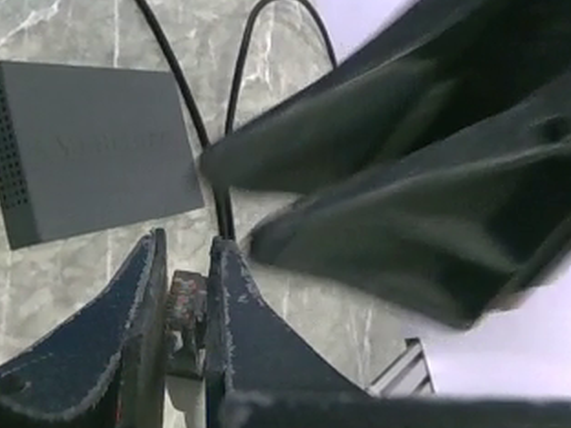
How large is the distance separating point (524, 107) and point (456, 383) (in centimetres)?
74.5

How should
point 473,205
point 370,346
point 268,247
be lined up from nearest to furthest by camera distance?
point 268,247
point 473,205
point 370,346

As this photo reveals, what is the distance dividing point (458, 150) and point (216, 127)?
428mm

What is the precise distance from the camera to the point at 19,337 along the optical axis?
1.216 ft

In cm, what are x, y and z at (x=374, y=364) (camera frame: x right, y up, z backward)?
(9.1, -15.6, -76.6)

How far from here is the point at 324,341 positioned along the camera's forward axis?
0.679 m

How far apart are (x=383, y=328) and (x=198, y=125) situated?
1.182 ft

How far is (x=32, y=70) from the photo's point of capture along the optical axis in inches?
15.01

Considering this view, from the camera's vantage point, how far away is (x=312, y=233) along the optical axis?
0.564 feet

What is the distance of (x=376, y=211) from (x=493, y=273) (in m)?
0.048

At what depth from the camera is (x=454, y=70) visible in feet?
0.711

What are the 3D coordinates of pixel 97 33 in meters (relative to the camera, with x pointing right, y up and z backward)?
(-0.129, 0.124, -0.479)

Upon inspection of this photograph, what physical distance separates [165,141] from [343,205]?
324 millimetres

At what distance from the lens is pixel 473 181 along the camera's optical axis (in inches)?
7.13

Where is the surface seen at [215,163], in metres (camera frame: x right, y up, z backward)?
(-0.019, 0.014, -0.190)

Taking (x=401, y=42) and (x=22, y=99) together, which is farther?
(x=22, y=99)

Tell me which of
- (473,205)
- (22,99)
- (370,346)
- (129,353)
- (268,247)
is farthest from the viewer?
(370,346)

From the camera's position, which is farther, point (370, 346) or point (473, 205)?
point (370, 346)

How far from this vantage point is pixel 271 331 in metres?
0.095

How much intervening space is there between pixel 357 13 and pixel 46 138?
56.1 centimetres

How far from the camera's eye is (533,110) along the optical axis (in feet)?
0.599

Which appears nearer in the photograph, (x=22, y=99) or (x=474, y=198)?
(x=474, y=198)

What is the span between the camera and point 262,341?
92 millimetres
